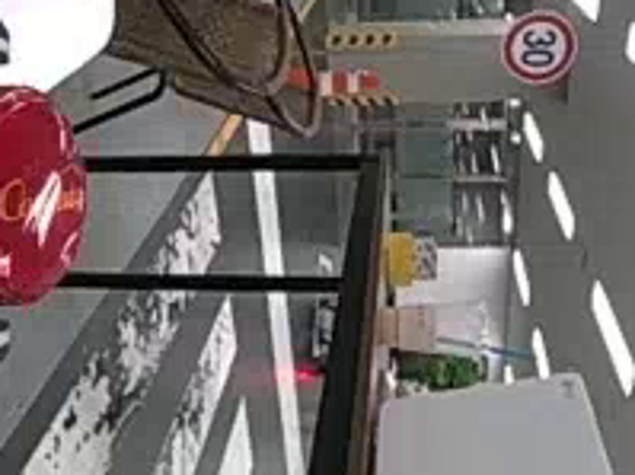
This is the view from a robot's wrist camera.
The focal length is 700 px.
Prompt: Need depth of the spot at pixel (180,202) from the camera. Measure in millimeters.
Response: The camera is 3166 mm from the spot at pixel (180,202).

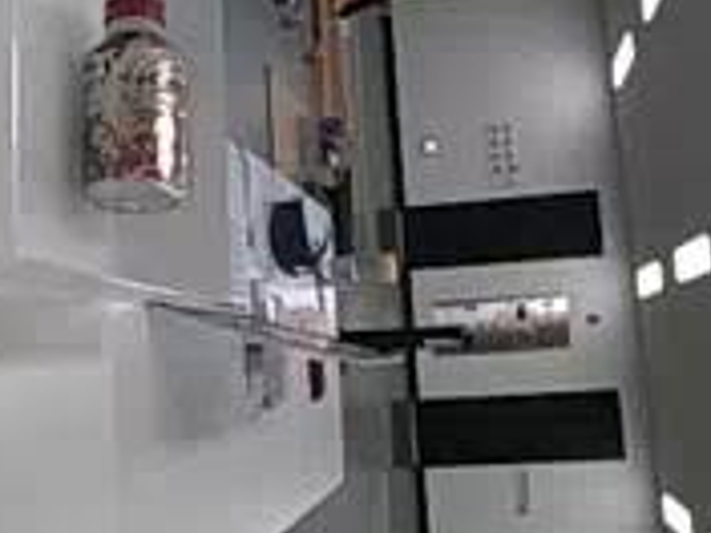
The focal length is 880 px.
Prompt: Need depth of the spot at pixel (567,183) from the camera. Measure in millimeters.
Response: The camera is 9948 mm from the spot at pixel (567,183).

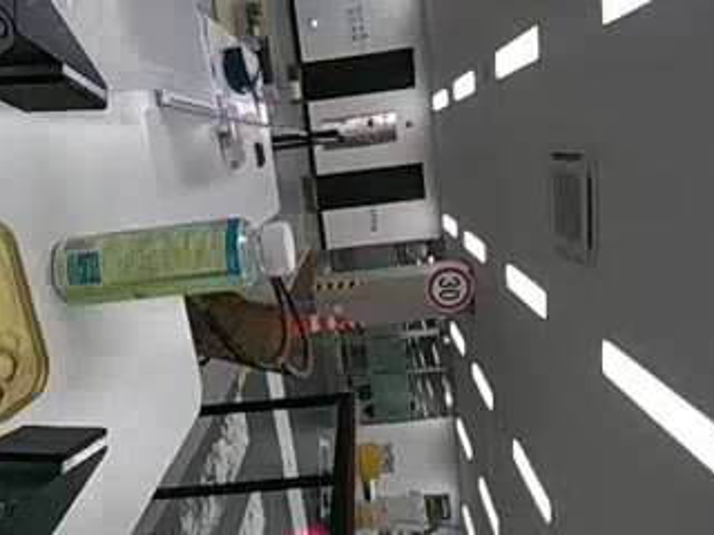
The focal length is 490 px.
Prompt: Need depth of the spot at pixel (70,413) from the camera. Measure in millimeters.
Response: The camera is 374 mm from the spot at pixel (70,413).

